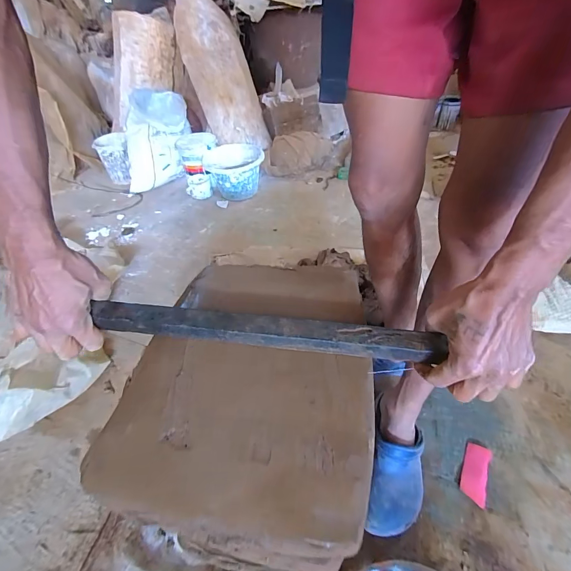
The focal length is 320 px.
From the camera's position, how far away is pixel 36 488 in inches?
25.56

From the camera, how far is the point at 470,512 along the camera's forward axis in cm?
55.0

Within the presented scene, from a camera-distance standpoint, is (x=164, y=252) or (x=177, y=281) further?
(x=164, y=252)

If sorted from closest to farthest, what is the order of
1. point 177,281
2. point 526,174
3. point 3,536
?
point 526,174 → point 3,536 → point 177,281

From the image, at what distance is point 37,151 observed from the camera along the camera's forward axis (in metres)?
0.32

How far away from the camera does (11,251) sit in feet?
1.09

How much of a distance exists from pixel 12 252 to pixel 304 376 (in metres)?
0.33

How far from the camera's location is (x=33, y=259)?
0.34 m

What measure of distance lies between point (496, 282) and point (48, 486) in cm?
86.9

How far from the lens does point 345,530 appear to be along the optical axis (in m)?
0.25

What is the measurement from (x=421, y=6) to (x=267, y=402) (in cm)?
44.4

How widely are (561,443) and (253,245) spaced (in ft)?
3.14

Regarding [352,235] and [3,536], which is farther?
[352,235]

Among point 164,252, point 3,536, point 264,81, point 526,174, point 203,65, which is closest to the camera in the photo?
point 526,174

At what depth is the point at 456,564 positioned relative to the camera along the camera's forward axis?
1.651 feet

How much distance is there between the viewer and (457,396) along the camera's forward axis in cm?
32.8

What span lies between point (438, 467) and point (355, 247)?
71.8 centimetres

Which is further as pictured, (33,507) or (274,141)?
(274,141)

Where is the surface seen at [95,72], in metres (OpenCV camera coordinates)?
(-1.100, -1.231, 1.944)

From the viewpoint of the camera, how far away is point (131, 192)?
4.887 feet

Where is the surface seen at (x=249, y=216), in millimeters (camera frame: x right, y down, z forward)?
(-137, -269, 1276)

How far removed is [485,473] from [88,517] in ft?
2.51

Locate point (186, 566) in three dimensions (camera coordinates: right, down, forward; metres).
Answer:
(-0.169, 0.484, 0.536)
